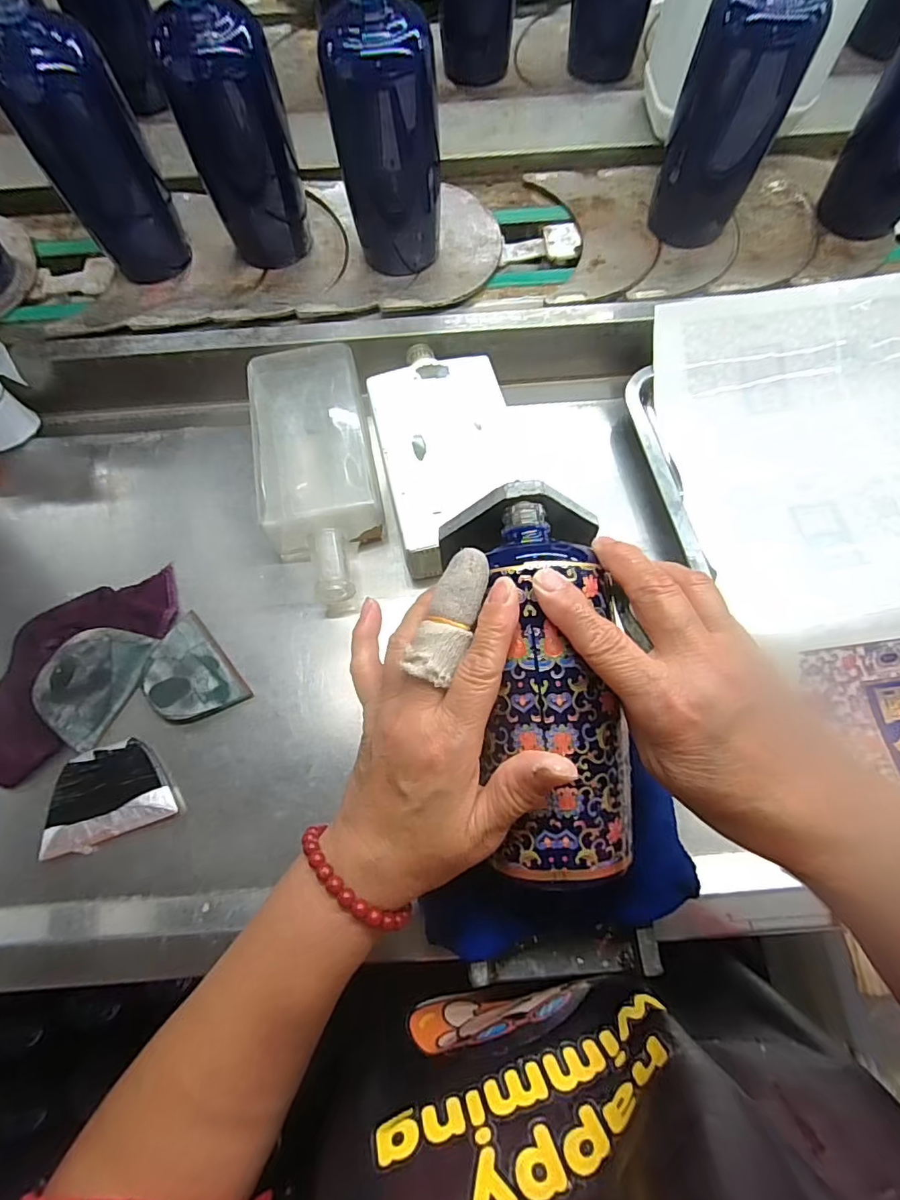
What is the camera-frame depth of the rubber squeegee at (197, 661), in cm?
38.6
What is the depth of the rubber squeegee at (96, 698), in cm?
37.5
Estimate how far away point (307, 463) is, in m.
0.40
